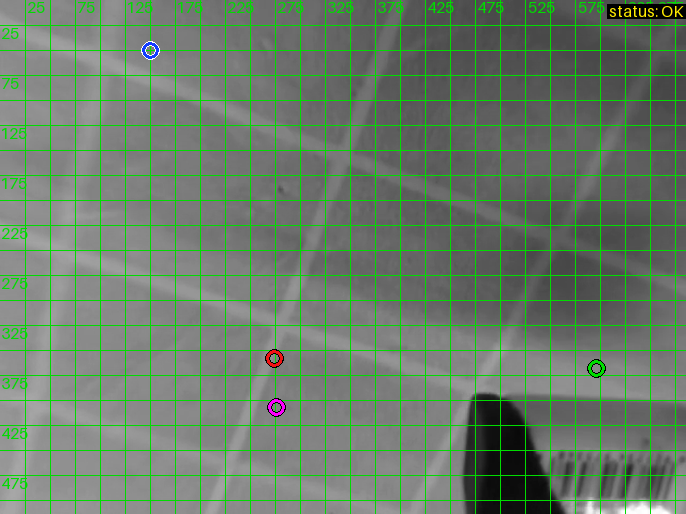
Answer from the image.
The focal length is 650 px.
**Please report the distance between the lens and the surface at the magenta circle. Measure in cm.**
17.0

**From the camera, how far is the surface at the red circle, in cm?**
16.5

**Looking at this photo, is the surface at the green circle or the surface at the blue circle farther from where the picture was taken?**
surface at the green circle

